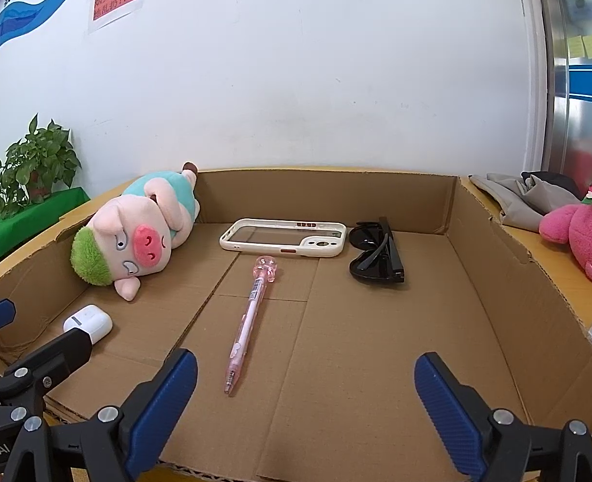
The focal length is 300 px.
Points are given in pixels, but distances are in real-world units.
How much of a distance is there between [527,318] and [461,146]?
2.466ft

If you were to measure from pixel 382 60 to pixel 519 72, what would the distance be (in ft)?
1.434

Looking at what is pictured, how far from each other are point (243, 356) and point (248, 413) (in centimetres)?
4.6

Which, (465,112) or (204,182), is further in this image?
(465,112)

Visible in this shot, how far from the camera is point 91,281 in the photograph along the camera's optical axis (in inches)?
9.96

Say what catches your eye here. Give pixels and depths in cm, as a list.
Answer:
- plush pig (134, 237): 26.0 cm
- shallow cardboard box (521, 283): 17.0 cm
- pink pen (250, 317): 23.0 cm
- cream phone case (284, 237): 37.3 cm
- white earbud case (88, 322): 19.7 cm

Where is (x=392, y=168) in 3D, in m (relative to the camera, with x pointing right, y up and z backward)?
(0.277, 0.214, -0.821)

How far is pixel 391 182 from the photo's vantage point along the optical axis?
360mm

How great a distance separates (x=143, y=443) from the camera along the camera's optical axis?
0.187ft

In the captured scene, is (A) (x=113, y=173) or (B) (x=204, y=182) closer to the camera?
(B) (x=204, y=182)

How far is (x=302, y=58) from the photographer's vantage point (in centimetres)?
72.7

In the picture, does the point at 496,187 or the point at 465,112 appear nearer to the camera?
the point at 496,187

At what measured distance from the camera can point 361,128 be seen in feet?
2.586

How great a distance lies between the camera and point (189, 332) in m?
0.226

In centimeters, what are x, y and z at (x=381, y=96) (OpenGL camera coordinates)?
(23.2, 40.6, -73.7)

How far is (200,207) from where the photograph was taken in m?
0.423

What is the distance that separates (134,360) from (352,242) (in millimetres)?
264

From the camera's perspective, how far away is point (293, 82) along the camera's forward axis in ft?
2.501
